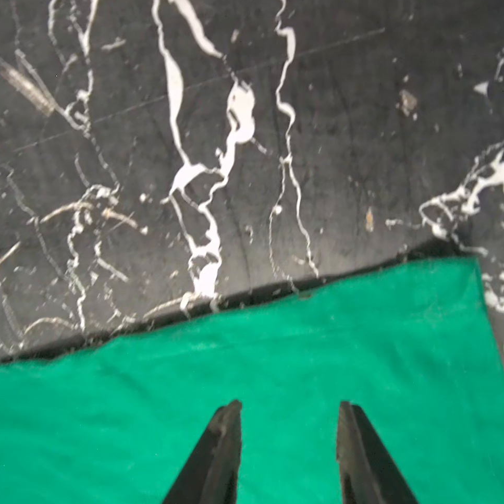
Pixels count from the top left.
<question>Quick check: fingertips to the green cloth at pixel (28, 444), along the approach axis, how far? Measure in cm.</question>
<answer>I'd say 8.0 cm.</answer>
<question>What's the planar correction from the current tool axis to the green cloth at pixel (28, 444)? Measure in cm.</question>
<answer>Shift 17.1 cm to the left and 13.4 cm down.</answer>
